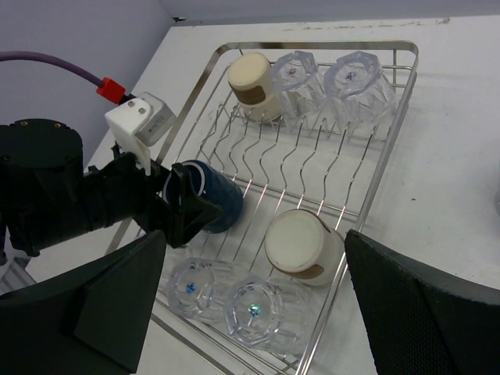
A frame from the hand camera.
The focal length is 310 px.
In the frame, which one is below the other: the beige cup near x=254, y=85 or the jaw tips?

In the frame, the jaw tips are below the beige cup near x=254, y=85.

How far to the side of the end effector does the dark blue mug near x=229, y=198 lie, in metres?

Roughly 0.036 m left.

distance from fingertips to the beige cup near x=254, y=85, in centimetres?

Close to 33.1 cm.

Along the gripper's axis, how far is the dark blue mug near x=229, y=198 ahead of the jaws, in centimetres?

Close to 18.6 cm.

